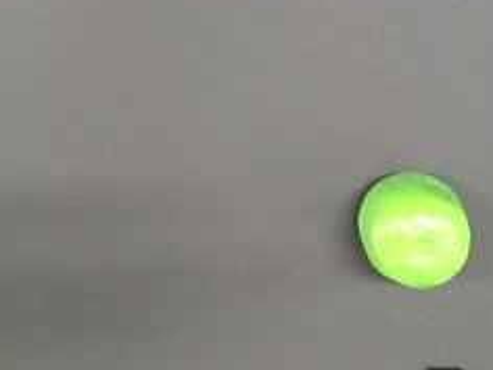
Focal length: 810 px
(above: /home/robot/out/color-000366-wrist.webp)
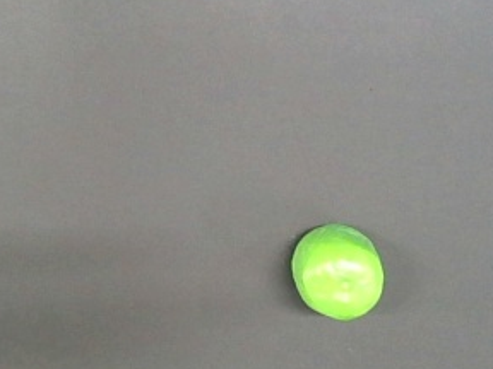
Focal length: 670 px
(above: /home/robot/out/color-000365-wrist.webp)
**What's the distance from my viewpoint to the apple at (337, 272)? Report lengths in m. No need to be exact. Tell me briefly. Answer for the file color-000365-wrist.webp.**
Maybe 0.53 m.

